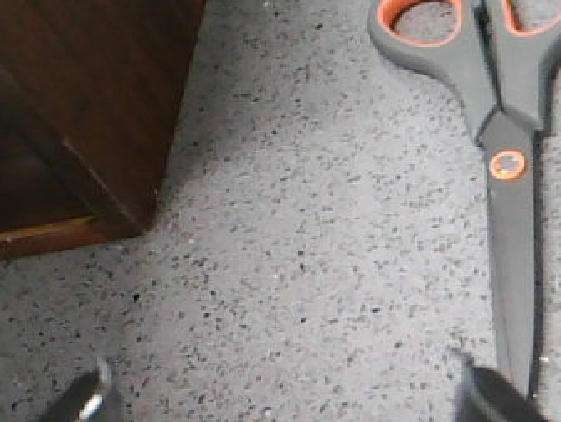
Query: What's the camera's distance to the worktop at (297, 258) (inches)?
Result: Its depth is about 9.3 in.
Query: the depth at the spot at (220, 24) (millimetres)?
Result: That's 315 mm.
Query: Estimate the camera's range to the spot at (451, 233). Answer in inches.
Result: Around 8.7 in.
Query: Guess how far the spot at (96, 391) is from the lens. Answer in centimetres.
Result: Maybe 10.6 cm.
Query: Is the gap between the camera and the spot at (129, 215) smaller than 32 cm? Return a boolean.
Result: True
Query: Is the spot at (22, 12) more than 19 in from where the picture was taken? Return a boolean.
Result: False
